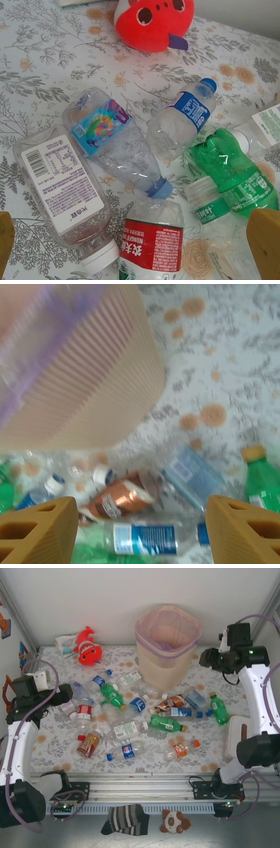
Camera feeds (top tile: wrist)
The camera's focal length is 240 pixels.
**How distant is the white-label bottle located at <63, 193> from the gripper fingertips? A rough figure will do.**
Something like 0.17 metres.

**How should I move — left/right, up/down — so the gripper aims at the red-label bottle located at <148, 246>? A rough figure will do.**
Adjust 0.02 metres to the right and 0.12 metres down.

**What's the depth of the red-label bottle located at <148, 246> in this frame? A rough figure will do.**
I'd say 0.23 metres.

